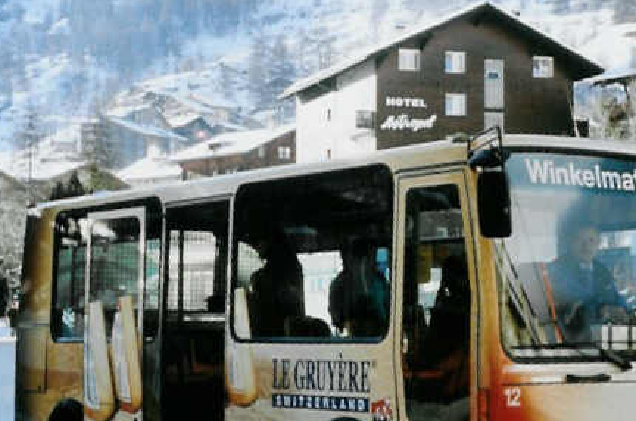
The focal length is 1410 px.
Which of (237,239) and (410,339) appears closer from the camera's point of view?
(410,339)

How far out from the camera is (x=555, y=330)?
27.1 ft

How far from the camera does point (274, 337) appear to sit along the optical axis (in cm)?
989

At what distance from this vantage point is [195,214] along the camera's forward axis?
10941mm

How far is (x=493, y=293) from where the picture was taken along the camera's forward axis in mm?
8149

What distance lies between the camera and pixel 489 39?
70.7m

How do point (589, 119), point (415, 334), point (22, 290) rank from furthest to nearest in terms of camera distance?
point (589, 119), point (22, 290), point (415, 334)

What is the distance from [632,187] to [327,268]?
2073 mm

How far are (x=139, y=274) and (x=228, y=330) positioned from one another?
55.0 inches

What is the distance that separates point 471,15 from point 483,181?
62.5m

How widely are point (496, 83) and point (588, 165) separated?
6257 cm

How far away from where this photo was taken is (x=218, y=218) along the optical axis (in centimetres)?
1065

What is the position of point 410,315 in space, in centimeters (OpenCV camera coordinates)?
(57, 65, 865)

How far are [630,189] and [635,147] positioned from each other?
33 centimetres

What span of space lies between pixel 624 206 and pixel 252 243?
9.14 ft

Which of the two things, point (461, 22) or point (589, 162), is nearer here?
point (589, 162)

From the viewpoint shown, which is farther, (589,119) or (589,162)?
(589,119)

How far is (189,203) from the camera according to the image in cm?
1104

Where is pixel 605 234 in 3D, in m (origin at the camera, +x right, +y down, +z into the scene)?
(1.77, 0.15, 8.63)

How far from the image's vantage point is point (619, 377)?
8.37 m

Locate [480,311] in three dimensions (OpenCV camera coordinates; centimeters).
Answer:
(94, 58, 811)

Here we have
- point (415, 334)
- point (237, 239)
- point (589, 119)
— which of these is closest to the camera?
point (415, 334)

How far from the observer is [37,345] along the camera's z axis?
1290cm
